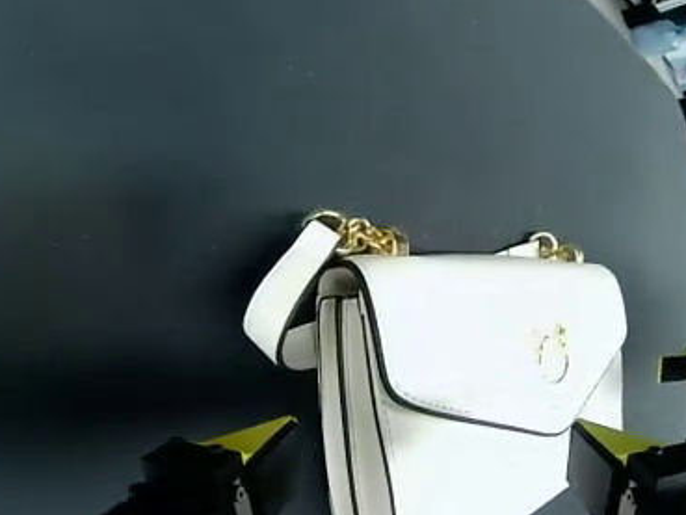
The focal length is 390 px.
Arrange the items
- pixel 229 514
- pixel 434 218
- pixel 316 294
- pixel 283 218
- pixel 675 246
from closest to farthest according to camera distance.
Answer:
pixel 229 514 → pixel 316 294 → pixel 283 218 → pixel 434 218 → pixel 675 246

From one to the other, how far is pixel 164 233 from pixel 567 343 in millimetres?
197

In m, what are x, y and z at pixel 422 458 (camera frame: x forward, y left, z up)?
(0.126, -0.026, -0.072)

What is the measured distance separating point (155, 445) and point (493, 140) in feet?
0.86

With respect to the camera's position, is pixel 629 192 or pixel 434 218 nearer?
pixel 434 218

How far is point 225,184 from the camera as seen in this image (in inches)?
6.66

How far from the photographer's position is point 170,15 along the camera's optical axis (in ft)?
0.52

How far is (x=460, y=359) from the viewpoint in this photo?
13.9cm

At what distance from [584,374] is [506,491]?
79mm

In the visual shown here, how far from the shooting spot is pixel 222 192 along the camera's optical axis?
16.8 centimetres

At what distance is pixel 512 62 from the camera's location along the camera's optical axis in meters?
0.26

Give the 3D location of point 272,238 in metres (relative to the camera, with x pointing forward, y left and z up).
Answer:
(0.176, 0.032, 0.009)

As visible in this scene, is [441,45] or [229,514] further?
[441,45]

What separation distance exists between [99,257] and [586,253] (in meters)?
0.34

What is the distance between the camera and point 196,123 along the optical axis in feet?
0.54

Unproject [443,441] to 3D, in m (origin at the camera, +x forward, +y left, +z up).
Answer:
(0.131, -0.035, -0.068)

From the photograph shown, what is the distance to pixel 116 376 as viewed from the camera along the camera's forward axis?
0.460 ft

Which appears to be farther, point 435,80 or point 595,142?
point 595,142

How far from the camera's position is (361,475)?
138 millimetres

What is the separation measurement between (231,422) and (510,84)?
284mm

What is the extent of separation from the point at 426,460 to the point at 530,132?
0.800ft

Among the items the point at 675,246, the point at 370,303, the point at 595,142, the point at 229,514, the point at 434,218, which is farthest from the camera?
the point at 675,246

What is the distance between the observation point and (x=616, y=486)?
0.195 feet
